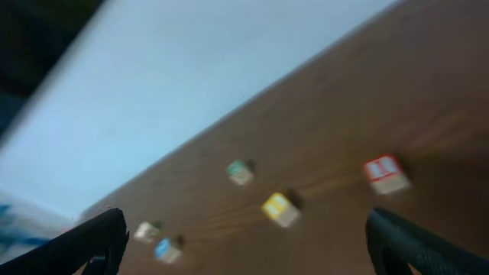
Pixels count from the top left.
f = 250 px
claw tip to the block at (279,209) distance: 251 millimeters.
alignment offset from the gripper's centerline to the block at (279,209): Right 48 millimeters and down 157 millimeters.
